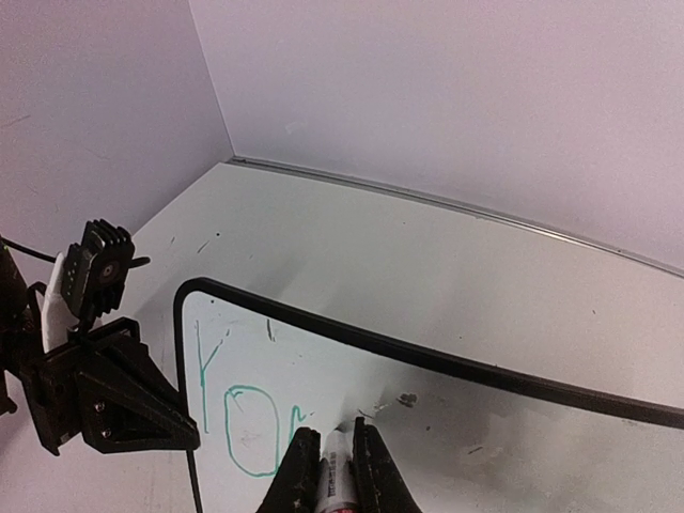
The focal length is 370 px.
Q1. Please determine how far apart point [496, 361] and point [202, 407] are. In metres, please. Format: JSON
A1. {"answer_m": 0.256}

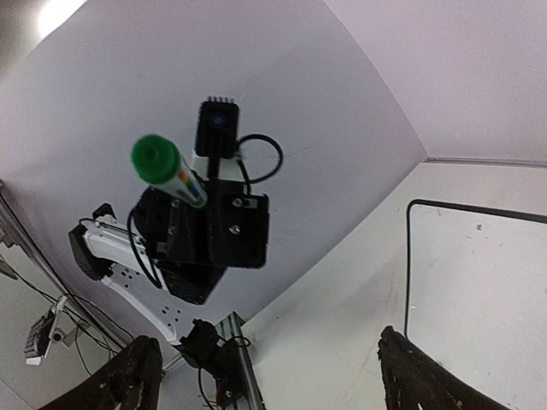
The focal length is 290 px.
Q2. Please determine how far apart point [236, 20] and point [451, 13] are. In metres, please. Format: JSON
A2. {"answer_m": 0.521}

